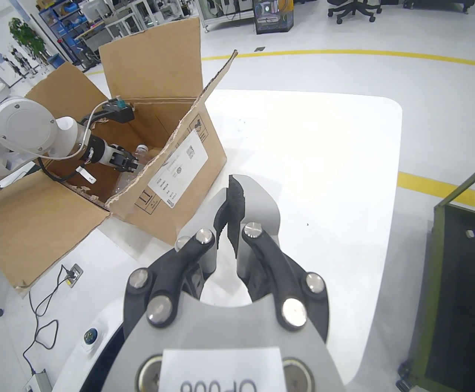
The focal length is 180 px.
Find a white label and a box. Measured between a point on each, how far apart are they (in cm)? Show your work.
White label: at (182, 166), depth ≈ 30.1 cm
Box: at (154, 67), depth ≈ 32.8 cm
Offset across the image ≈ 20.4 cm
Depth offset = 32.8 - 30.1 = 2.7 cm
Distance = √(offset across the image² + depth offset²) = √(20.4² + 2.7²) = 20.6 cm
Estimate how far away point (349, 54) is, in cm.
163.1
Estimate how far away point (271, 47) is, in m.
2.096
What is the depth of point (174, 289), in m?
0.063
